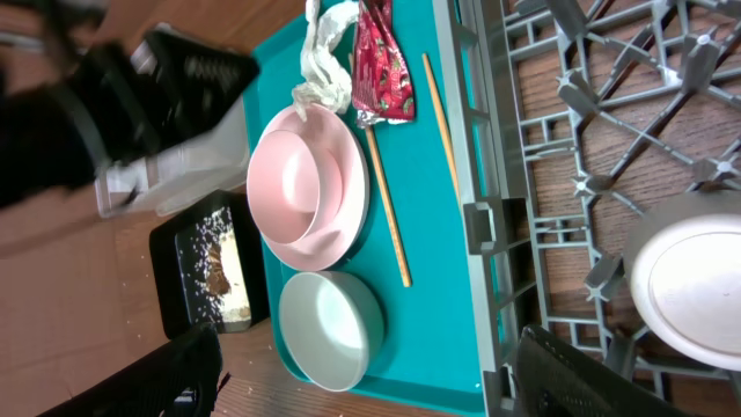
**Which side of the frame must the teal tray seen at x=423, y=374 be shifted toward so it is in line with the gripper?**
Left.

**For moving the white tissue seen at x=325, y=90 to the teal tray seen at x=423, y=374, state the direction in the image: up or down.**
Down.

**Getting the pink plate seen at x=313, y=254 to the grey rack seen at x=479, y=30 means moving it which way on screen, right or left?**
Right.

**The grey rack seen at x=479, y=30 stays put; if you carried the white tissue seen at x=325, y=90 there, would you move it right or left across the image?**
Right.

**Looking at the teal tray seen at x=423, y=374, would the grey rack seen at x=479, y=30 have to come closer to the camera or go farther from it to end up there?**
Farther.

